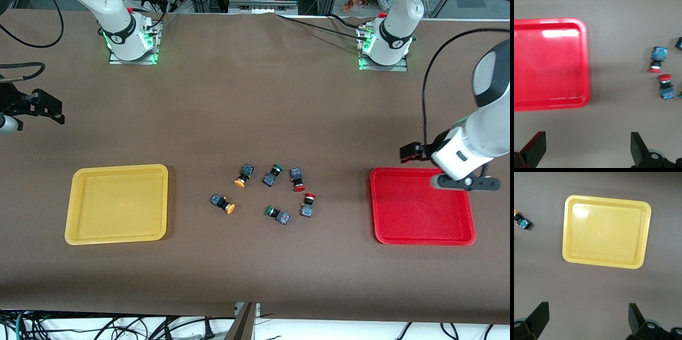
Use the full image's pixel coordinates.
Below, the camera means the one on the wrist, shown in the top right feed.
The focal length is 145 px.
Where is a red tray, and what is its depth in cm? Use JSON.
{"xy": [533, 64], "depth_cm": 43.6}
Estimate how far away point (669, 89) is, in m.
0.459
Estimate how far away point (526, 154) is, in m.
0.113
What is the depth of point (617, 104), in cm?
48.7
